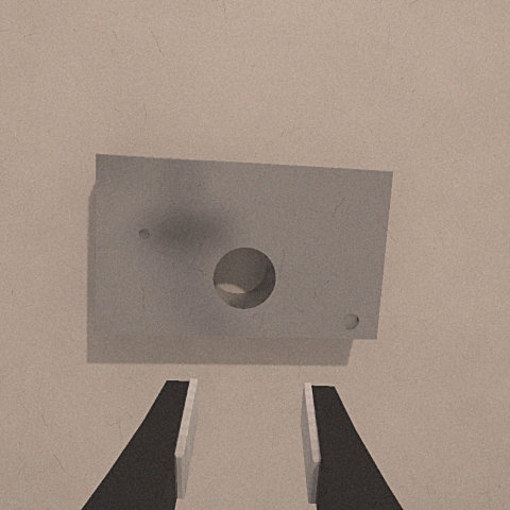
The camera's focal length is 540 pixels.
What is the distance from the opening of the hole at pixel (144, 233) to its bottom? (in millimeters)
4
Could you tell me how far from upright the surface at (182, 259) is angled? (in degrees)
90
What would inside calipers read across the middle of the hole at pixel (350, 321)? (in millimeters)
9
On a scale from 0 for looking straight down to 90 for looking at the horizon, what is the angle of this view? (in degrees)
12
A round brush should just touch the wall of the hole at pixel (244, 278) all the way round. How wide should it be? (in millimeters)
33
